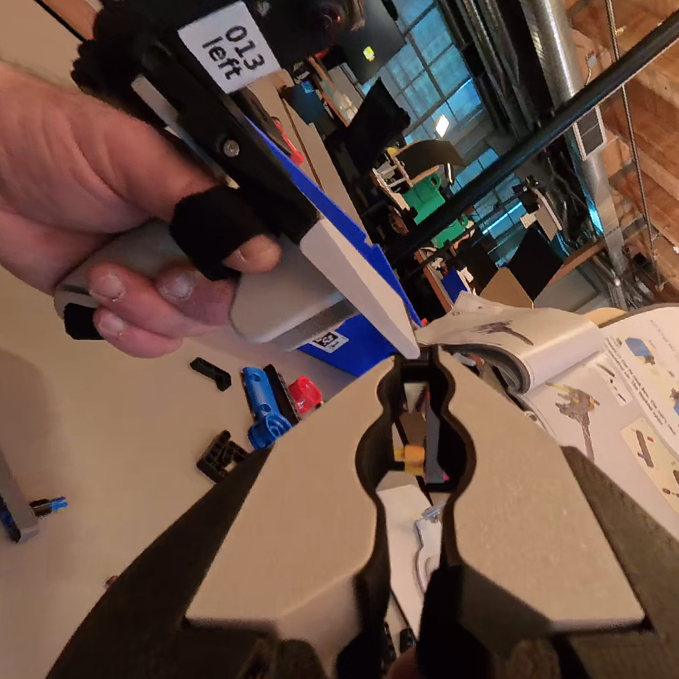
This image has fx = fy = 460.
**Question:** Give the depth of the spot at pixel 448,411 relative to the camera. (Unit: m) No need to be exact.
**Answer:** 0.10

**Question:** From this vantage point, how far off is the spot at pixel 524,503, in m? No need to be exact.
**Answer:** 0.07

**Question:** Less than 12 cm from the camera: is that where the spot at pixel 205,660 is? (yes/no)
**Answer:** Yes

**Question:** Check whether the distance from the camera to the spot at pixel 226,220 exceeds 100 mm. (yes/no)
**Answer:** Yes

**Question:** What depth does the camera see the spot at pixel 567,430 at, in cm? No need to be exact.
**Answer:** 37

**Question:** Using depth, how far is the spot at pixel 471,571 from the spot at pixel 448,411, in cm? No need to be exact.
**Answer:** 4

